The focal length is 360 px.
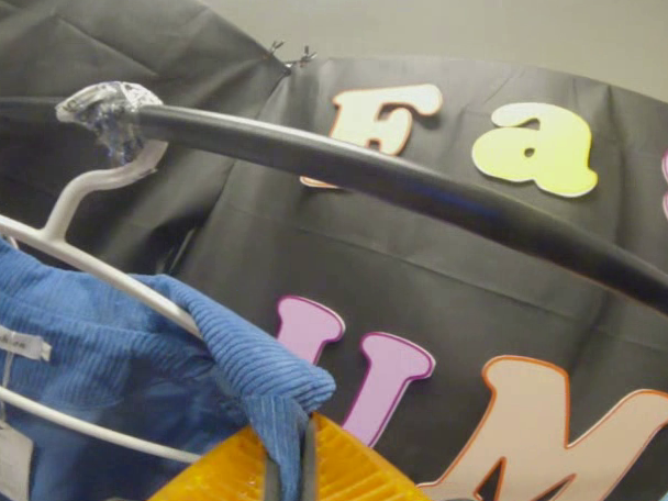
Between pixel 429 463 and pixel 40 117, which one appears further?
pixel 40 117

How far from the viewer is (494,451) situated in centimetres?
36.0

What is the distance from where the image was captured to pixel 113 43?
1.791ft

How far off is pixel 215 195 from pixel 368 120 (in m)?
0.404

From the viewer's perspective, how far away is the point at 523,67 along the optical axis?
2.085 ft

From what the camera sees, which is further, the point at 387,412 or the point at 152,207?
the point at 152,207

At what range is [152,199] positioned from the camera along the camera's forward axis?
684mm

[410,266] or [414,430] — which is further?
[410,266]

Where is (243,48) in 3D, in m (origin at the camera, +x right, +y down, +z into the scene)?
(-0.241, -0.677, 0.833)

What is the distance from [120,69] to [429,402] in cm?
95.3

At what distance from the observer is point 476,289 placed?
18.71 inches

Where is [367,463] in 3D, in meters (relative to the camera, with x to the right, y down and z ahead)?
(0.014, 0.080, 0.096)

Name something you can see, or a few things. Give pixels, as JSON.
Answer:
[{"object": "hanger", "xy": [47, 238]}, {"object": "rail", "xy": [445, 197]}, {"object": "garment", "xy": [52, 369]}]

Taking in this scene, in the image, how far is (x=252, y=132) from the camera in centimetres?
10.2

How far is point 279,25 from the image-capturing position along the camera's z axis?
1067 mm

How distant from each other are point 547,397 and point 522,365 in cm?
6.6

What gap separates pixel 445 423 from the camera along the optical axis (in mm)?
407

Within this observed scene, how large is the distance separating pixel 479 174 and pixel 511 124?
161 mm
